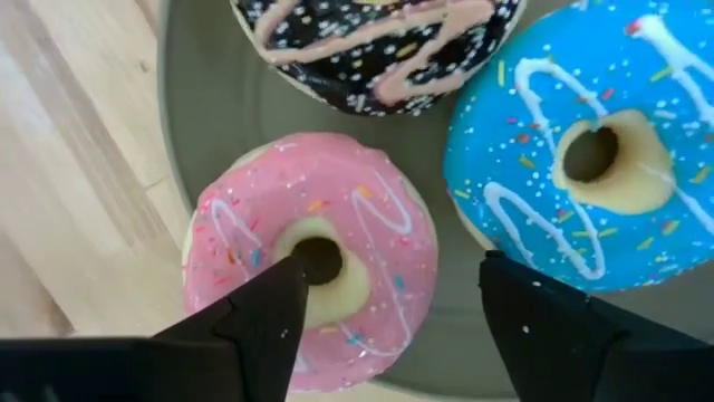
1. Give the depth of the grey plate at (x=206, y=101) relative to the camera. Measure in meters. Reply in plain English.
The depth is 0.136 m.
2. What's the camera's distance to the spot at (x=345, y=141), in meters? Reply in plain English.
Approximately 0.110 m.
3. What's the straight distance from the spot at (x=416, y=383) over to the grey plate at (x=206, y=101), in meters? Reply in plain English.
I get 0.140 m.
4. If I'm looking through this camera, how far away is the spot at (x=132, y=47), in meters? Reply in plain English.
It's roughly 0.143 m from the lens.
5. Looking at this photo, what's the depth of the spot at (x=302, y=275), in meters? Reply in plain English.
I'd say 0.095 m.
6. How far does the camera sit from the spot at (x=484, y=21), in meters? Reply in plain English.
That's 0.081 m.
